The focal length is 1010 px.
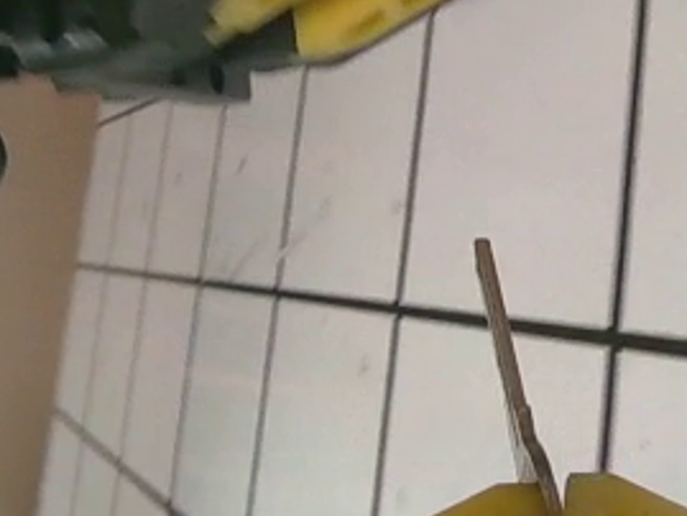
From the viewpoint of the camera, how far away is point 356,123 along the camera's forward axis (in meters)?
0.339

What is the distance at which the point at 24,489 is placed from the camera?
806 mm

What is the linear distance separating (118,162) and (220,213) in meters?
0.237

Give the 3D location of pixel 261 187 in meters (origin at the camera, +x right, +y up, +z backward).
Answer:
(-0.032, 0.029, -0.420)

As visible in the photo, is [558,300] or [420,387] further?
[420,387]

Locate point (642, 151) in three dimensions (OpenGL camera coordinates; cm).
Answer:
(6.2, 2.2, -20.3)

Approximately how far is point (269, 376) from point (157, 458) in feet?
0.476

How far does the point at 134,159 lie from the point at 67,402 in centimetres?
18.1

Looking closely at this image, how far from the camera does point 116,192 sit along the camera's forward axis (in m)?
0.670

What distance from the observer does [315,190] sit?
1.198 feet

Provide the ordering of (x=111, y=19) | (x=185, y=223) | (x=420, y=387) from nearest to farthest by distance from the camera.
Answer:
(x=111, y=19) → (x=420, y=387) → (x=185, y=223)

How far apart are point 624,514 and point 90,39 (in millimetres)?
106

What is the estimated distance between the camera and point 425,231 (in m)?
0.287

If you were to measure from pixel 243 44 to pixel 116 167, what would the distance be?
1.689 feet

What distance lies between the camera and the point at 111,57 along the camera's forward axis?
0.506 ft

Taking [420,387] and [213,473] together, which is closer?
[420,387]

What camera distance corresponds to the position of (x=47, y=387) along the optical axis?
806mm

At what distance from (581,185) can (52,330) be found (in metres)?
0.643

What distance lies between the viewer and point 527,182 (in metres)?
0.241

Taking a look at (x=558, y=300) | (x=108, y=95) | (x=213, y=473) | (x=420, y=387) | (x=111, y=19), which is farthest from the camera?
(x=213, y=473)

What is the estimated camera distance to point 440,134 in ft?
0.936

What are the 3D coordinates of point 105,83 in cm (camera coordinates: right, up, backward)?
(-3.7, 2.8, -16.8)

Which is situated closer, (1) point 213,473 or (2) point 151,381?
(1) point 213,473
